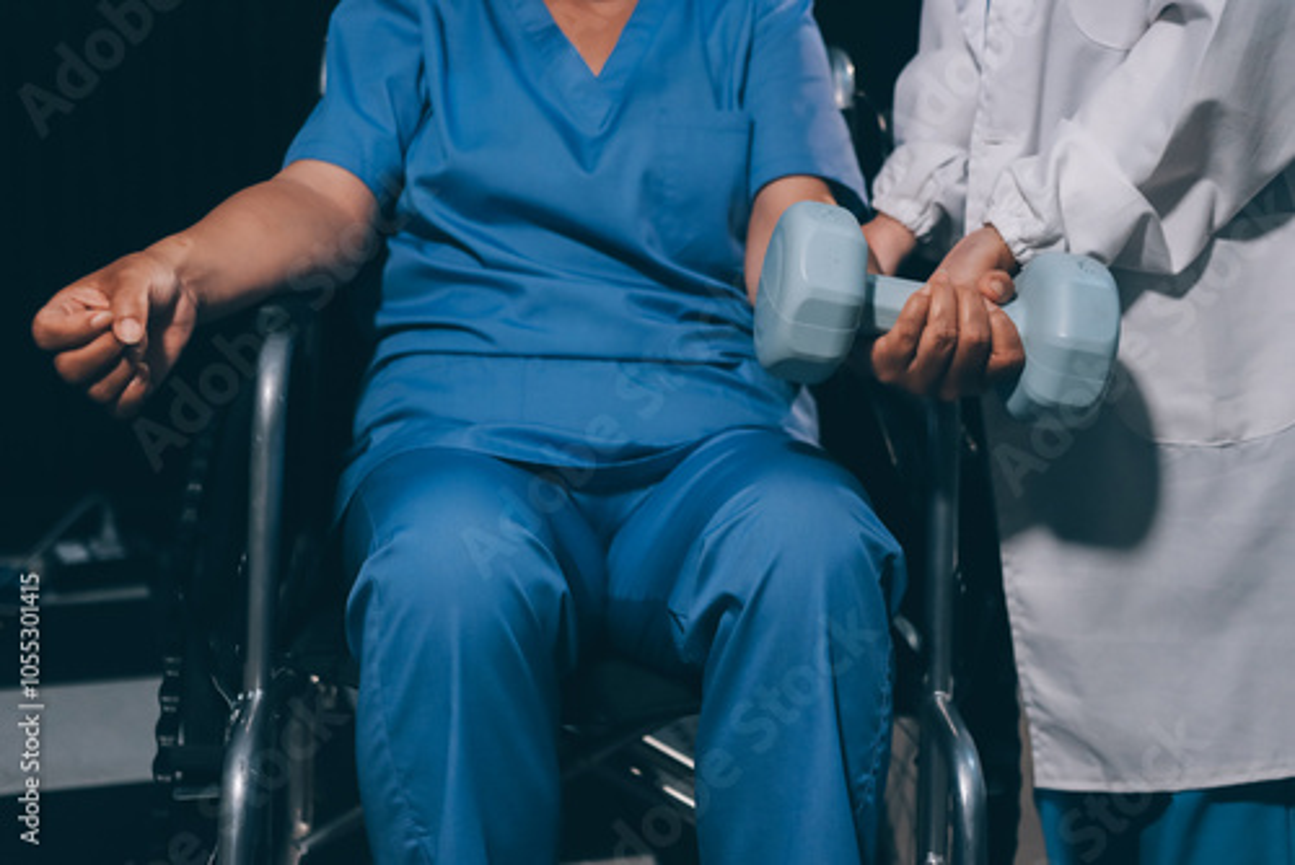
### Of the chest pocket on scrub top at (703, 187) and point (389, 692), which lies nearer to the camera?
Point (389, 692)

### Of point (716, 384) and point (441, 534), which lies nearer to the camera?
Point (441, 534)

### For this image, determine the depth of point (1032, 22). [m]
1.96 m

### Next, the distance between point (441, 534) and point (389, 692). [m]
0.13 m

